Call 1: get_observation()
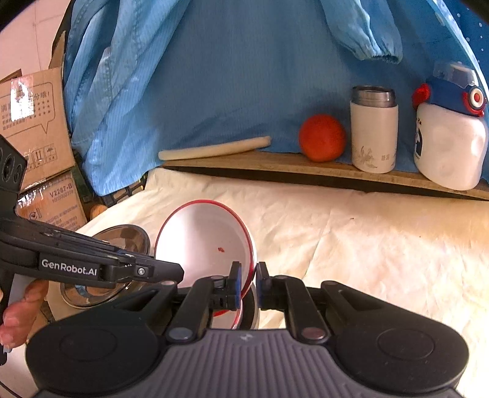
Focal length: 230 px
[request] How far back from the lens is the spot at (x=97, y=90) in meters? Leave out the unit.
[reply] 0.241
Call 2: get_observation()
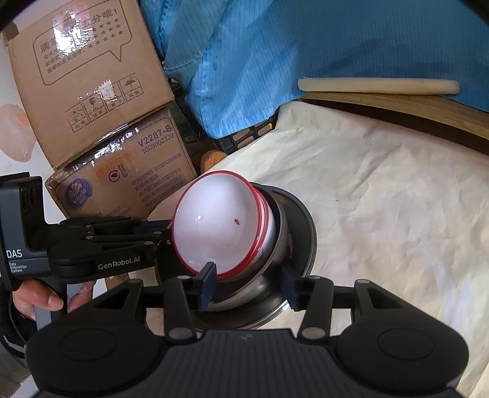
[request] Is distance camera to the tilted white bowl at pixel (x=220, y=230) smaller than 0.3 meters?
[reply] yes
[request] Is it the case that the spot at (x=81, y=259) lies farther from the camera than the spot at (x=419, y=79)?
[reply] no
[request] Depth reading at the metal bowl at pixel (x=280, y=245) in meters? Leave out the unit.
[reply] 0.143
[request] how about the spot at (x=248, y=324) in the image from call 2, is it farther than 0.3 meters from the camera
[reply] no
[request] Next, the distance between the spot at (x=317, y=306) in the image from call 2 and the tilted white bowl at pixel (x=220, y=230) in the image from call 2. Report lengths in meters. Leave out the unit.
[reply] 0.108
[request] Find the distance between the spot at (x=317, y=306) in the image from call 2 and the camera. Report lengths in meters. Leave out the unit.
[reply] 0.072
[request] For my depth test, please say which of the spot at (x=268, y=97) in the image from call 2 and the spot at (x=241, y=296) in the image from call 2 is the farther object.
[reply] spot at (x=268, y=97) in the image from call 2
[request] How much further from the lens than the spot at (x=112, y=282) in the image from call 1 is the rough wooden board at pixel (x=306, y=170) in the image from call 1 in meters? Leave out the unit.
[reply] 0.211
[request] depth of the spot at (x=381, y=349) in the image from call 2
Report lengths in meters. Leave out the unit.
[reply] 0.044
